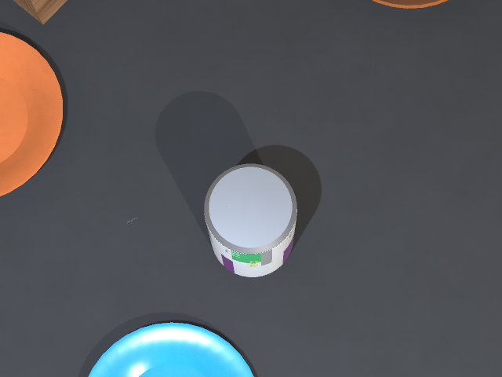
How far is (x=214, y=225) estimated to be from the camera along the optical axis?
74.7 centimetres

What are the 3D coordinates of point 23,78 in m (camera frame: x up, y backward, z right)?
(0.103, -0.892, -0.214)

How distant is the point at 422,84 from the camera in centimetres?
89.4

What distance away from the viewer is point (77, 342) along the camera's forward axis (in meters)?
0.833

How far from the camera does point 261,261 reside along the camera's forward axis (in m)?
0.780

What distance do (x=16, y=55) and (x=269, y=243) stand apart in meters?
0.324

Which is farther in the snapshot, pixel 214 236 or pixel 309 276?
pixel 309 276

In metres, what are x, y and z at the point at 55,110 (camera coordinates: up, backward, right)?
(0.072, -0.871, -0.180)

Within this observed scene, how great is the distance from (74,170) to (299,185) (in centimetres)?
20.8

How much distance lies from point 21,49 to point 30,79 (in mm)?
30

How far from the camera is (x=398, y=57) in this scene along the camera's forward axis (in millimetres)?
901

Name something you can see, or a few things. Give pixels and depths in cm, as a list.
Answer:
- can [251, 219]: 74.8 cm

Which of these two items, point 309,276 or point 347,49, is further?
point 347,49

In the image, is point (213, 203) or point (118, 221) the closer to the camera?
point (213, 203)

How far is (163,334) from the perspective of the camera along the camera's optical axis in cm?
82.1

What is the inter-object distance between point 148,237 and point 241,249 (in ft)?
0.470

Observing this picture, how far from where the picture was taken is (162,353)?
0.821m

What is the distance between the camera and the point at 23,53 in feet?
2.912
